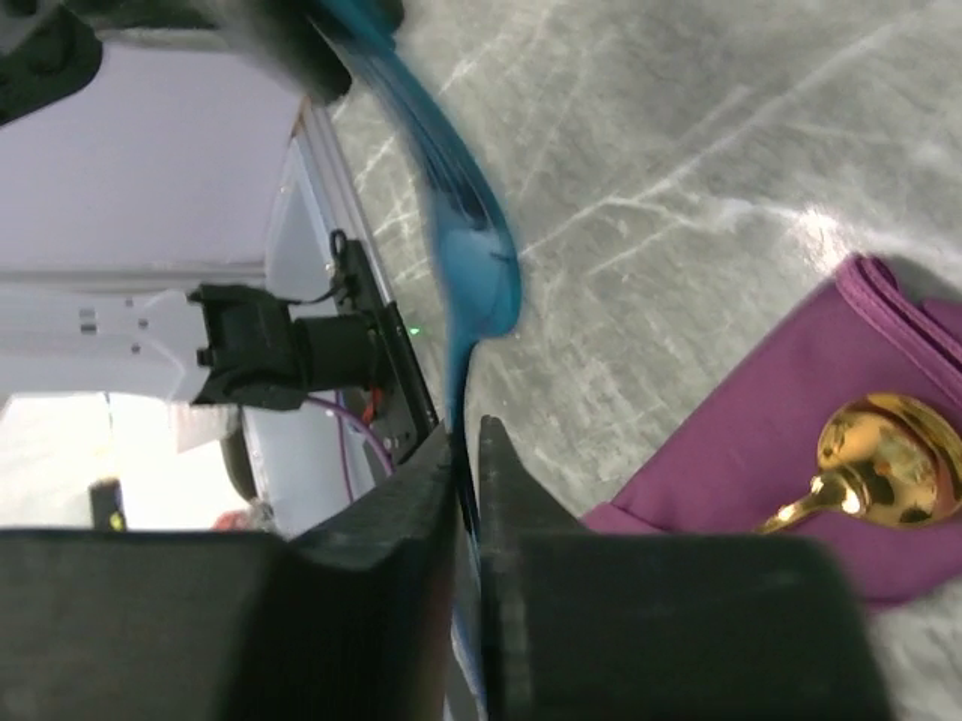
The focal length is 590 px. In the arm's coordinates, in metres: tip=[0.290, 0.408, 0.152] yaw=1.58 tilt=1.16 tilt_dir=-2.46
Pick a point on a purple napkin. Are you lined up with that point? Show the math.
Purple napkin: at (740, 458)
Going straight down, the gripper lands at: (750, 392)
Gap right in the picture ≈ -0.004 m
Gap up in the picture ≈ -0.026 m
Picture right, in the arm's axes = (cos(yaw), sin(yaw)) = (cos(1.58), sin(1.58)) = (-0.009, 1.000)
Picture up, in the arm's axes = (-sin(yaw), cos(yaw)) = (-1.000, -0.009)
Move = gap right × picture right + gap up × picture up = -0.004 × (-0.009, 1.000) + (-0.026) × (-1.000, -0.009) = (0.026, -0.004) m
Goal = tip + move = (0.290, 0.408) + (0.026, -0.004) = (0.316, 0.404) m
Length of the move = √(0.026² + (-0.004)²) = 0.026 m
Lined up (within 0.02 m)? 0.026 ≥ 0.02, so no
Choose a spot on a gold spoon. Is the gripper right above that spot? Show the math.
Gold spoon: at (890, 454)
Going straight down, the gripper lands at: (750, 392)
Gap right in the picture ≈ 0.054 m
Gap up in the picture ≈ -0.010 m
Picture right, in the arm's axes = (cos(yaw), sin(yaw)) = (cos(1.58), sin(1.58)) = (-0.009, 1.000)
Picture up, in the arm's axes = (-sin(yaw), cos(yaw)) = (-1.000, -0.009)
Move = gap right × picture right + gap up × picture up = 0.054 × (-0.009, 1.000) + (-0.010) × (-1.000, -0.009) = (0.010, 0.054) m
Goal = tip + move = (0.290, 0.408) + (0.010, 0.054) = (0.300, 0.462) m
Length of the move = √(0.010² + 0.054²) = 0.055 m
Lined up (within 0.02 m)? 0.055 ≥ 0.02, so no
